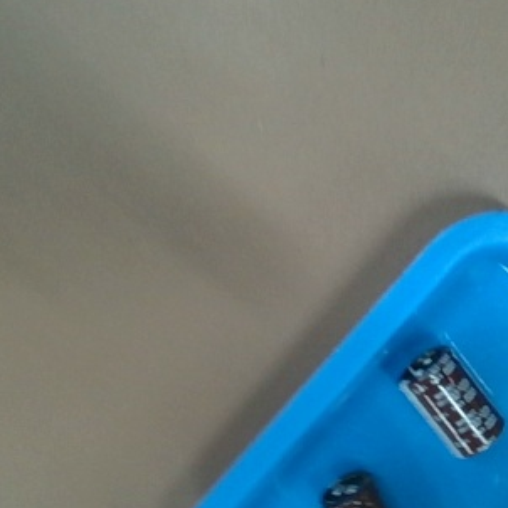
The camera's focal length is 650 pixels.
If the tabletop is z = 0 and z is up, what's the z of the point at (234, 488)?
1.3 inches.
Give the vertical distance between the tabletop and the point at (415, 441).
0.0 inches.
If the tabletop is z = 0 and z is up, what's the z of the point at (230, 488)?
1.3 inches.
